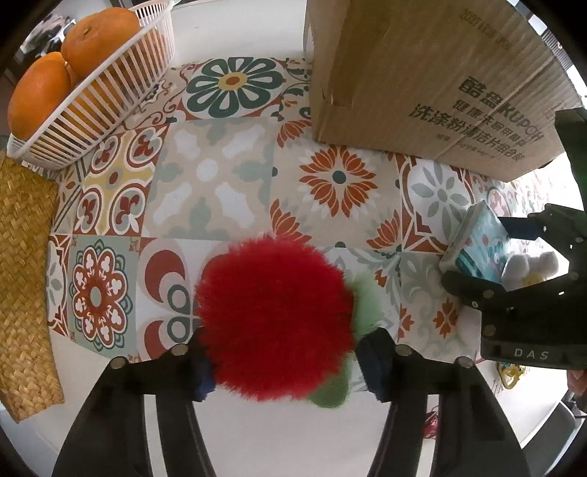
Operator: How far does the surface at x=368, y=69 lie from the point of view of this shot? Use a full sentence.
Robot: The estimated depth of the surface at x=368, y=69 from the camera is 0.076 metres.
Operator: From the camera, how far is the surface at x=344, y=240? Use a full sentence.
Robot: The camera sees the surface at x=344, y=240 at a depth of 0.145 metres.
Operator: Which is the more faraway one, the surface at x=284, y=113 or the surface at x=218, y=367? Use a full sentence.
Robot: Measured from the camera, the farther of the surface at x=284, y=113 and the surface at x=218, y=367 is the surface at x=284, y=113.
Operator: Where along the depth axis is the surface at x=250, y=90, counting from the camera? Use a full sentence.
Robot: From where the picture was taken, the surface at x=250, y=90 is about 0.160 metres away.
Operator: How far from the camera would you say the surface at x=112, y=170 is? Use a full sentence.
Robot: The distance from the camera to the surface at x=112, y=170 is 0.145 metres.
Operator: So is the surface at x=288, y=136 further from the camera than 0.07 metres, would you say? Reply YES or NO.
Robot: YES.
